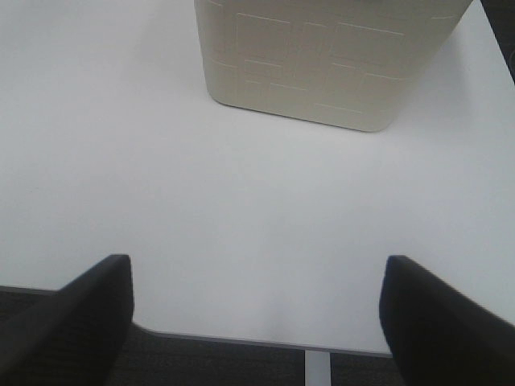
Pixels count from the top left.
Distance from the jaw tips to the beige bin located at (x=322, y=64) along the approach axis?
22.5 cm
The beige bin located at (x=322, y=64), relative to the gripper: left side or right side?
Right
